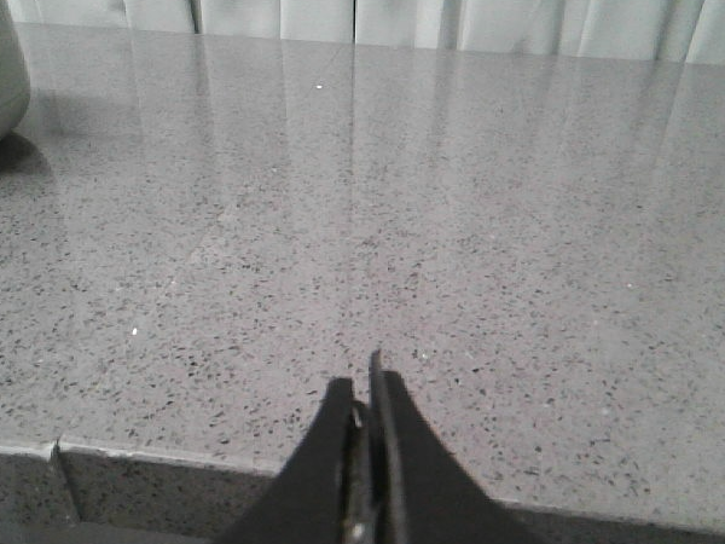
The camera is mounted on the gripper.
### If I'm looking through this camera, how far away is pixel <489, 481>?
approximately 7 inches

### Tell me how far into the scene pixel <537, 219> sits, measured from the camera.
approximately 13 inches

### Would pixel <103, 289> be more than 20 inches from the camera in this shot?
no

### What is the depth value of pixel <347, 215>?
approximately 13 inches

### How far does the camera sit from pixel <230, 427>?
approximately 8 inches

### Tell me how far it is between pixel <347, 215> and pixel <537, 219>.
approximately 4 inches

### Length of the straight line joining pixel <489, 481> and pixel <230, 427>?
approximately 3 inches

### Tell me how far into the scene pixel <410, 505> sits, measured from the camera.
approximately 3 inches

